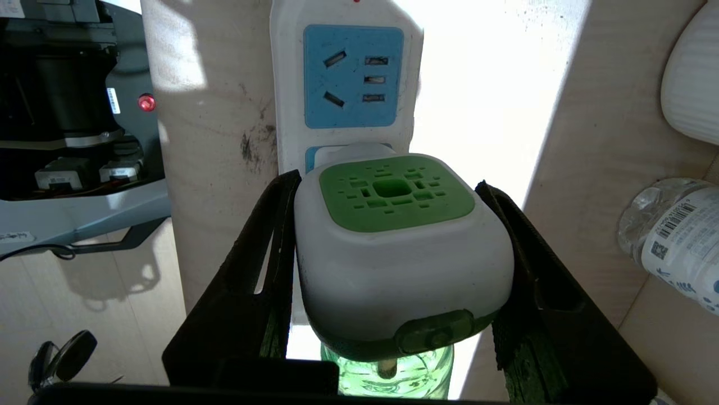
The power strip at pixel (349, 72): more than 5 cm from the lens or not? Yes
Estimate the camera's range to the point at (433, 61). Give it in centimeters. It's roughly 17.2 cm from the lens.
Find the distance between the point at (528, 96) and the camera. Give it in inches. It's about 7.6 in away.
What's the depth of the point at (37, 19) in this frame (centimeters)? Estimated at 56.9 cm.
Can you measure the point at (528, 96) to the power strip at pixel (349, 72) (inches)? About 4.7 in, straight-line.
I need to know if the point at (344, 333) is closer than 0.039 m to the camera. No
